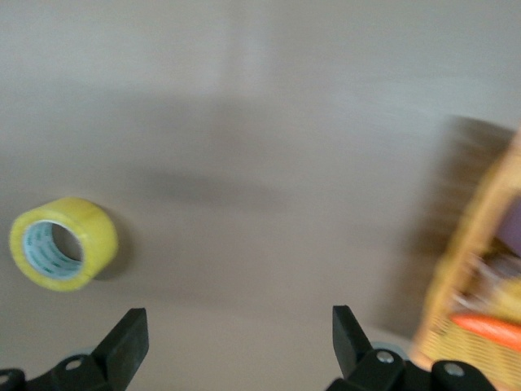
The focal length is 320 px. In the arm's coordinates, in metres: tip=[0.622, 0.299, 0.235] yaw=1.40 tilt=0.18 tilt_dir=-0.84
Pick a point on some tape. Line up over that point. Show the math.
Tape: pixel (37, 254)
Where the gripper would land: (273, 197)
Gap right in the image: about -0.269 m
Gap up in the image: about -0.056 m
Image right, in the arm's axes = (cos(yaw), sin(yaw)) = (cos(1.40), sin(1.40)) = (0.170, 0.985)
Image up, in the arm's axes = (-sin(yaw), cos(yaw)) = (-0.985, 0.170)
Move = gap right * image right + gap up * image up = -0.269 * (0.170, 0.985) + (-0.056) * (-0.985, 0.170) = (0.009, -0.274) m
New position = tip + move = (0.622, 0.299) + (0.009, -0.274) = (0.631, 0.025) m
Distance to move = sqrt(0.009^2 + (-0.274)^2) = 0.274 m
Already lined up (within 0.02 m)? 0.274 >= 0.02, so no
